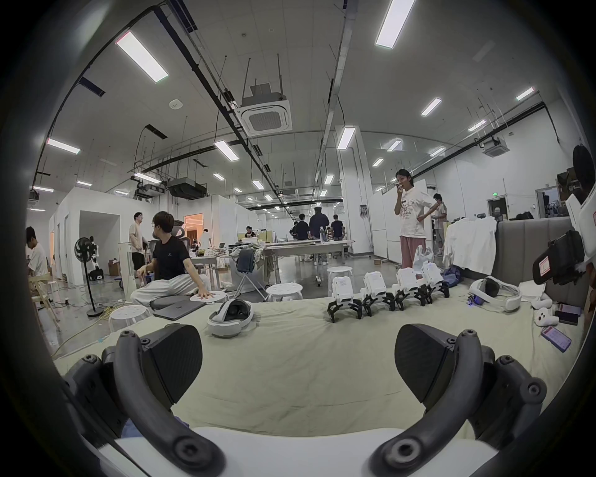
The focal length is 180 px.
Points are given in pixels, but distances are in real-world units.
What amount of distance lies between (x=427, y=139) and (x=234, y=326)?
9.786m

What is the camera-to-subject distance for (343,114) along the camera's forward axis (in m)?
4.915

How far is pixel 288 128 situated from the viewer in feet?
11.095

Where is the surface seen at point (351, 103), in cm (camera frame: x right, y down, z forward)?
(174.1, -447.1, 452.3)

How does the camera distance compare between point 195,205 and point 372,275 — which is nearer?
point 372,275

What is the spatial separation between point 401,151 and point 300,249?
7537 millimetres

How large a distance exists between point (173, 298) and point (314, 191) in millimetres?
7612

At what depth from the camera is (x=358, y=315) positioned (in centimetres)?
71.8

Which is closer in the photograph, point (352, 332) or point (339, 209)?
point (352, 332)

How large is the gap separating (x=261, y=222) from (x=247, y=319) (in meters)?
7.811

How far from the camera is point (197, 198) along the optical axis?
677.2cm

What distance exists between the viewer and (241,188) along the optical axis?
325.36 inches

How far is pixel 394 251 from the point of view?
3.879 metres

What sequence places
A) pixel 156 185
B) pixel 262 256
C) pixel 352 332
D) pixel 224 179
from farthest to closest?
1. pixel 224 179
2. pixel 156 185
3. pixel 262 256
4. pixel 352 332

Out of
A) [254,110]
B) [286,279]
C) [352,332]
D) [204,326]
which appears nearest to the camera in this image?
[352,332]

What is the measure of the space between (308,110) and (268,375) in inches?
257.80

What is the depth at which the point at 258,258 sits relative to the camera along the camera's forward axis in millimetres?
2262

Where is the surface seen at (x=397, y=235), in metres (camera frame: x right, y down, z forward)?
(2.295, -0.073, 3.656)

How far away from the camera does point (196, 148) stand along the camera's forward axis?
552.5 cm

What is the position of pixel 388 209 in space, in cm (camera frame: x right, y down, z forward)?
(230.2, -76.0, 410.5)

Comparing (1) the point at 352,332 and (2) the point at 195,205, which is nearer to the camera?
(1) the point at 352,332

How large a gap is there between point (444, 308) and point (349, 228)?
5656 mm

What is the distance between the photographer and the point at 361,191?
6004mm
